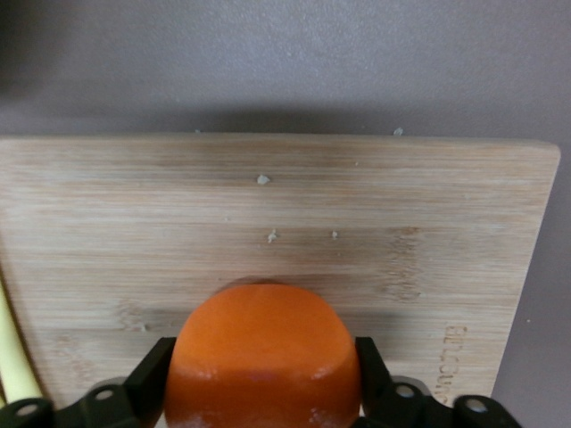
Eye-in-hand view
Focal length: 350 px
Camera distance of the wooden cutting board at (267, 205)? 5.5 inches
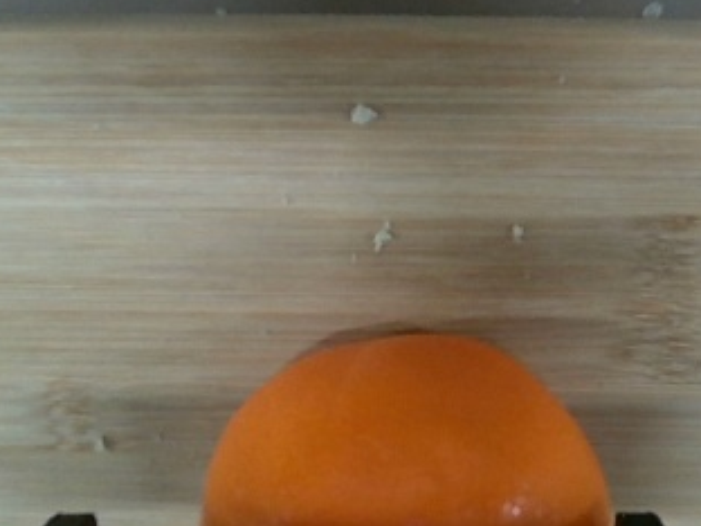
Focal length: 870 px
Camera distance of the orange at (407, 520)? 5.3 inches
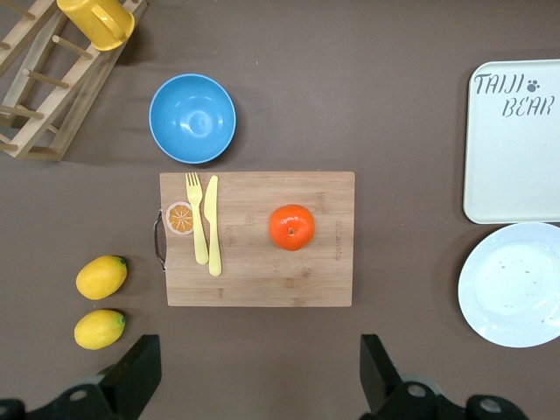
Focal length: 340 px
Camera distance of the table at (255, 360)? 24.8 inches
